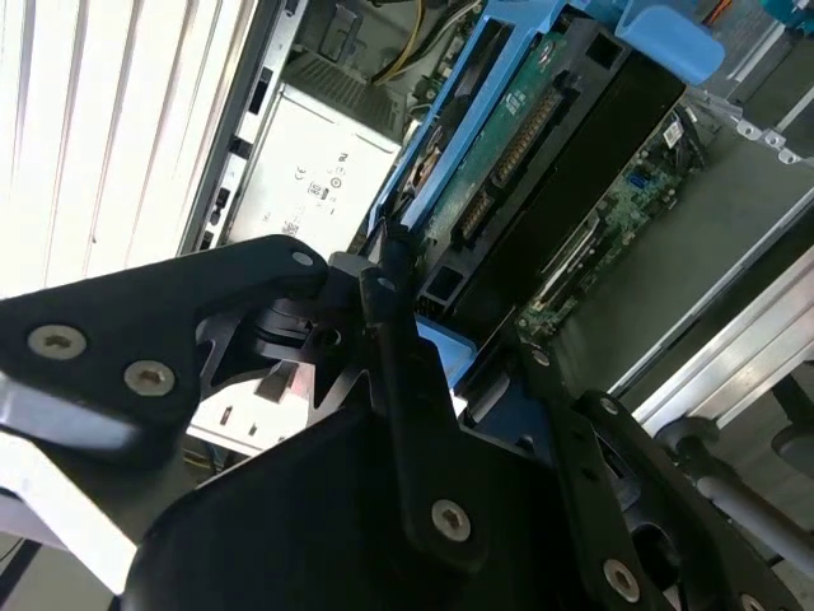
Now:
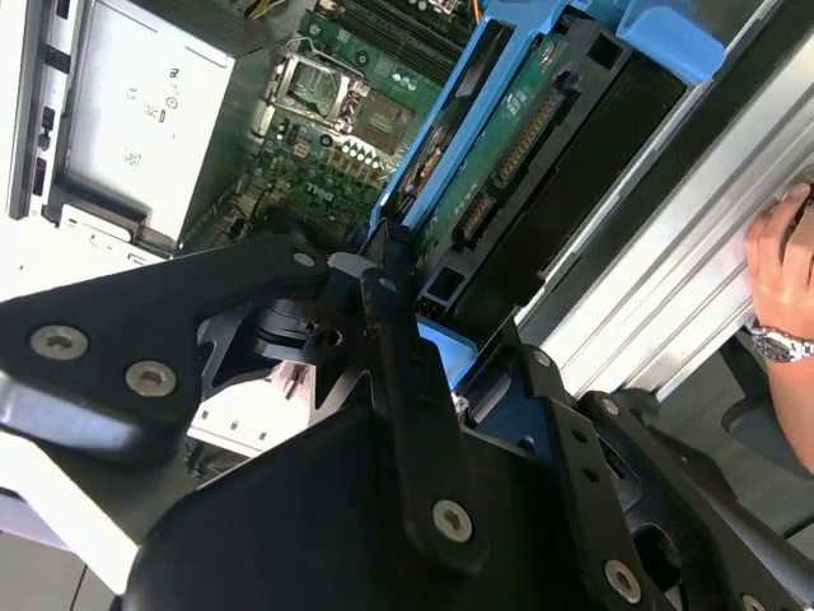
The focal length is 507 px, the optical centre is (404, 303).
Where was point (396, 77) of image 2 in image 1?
hidden
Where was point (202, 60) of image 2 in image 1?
[370, 146]
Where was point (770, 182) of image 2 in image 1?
out of view
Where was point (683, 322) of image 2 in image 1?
[748, 356]
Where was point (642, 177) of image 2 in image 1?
[764, 251]
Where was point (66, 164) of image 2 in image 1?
[227, 234]
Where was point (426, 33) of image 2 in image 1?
hidden
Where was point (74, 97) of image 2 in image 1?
[248, 178]
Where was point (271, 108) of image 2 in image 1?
hidden
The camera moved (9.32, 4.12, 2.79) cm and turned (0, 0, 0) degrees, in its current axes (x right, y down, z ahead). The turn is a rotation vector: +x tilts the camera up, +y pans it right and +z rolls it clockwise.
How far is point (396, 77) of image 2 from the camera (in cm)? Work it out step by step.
Match in image 1: hidden, so can't triangulate
Estimated depth ~ 40.7 cm
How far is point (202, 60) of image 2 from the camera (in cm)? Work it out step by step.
Match in image 1: (370, 146)
Lens distortion: small
Corrected for the turn = (370, 146) rotated by (0, 0, 0) degrees = (370, 146)
Parallax in x = 370 - 202 = 168 px
Pixels from centre = 370 - 404 = -34 px
Depth = (focal length * move right - pixels from centre * move ahead) / parallax = (507 * 9.32 - (-34) * 2.79) / 168 = (4725.24 - (-94.86)) / 168 = 4820.1 / 168 = 28.7 cm
